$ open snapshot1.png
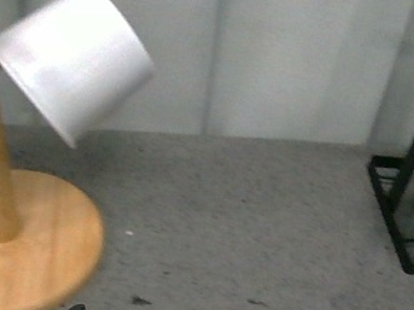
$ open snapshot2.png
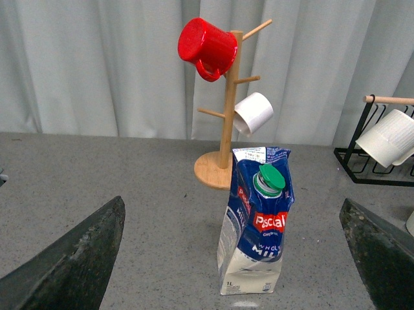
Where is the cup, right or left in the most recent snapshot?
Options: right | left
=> right
